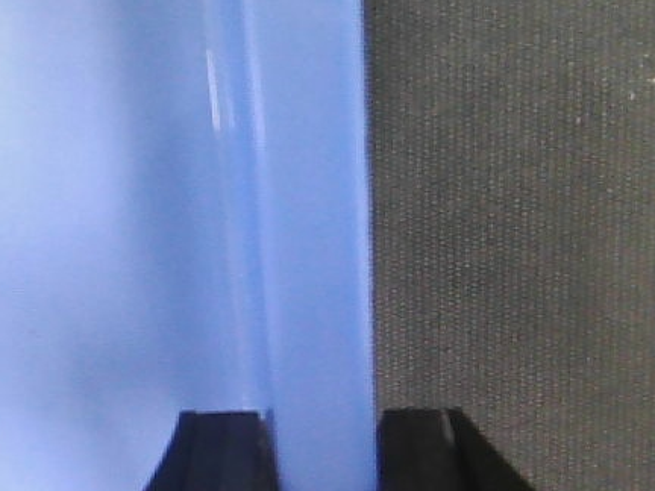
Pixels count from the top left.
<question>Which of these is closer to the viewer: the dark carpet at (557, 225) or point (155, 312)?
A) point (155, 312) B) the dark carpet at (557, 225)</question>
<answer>A</answer>
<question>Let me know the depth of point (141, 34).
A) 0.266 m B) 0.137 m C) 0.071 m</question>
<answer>B</answer>
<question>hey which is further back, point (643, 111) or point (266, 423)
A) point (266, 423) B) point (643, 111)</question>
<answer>B</answer>
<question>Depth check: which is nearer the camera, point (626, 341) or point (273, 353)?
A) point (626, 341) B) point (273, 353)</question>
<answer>B</answer>
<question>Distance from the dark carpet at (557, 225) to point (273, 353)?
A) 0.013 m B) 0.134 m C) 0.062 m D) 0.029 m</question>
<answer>B</answer>
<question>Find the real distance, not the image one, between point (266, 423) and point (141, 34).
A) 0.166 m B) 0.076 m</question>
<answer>B</answer>
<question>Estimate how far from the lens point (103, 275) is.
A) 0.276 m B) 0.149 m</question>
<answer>B</answer>
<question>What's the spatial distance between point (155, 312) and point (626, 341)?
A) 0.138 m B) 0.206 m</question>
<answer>A</answer>
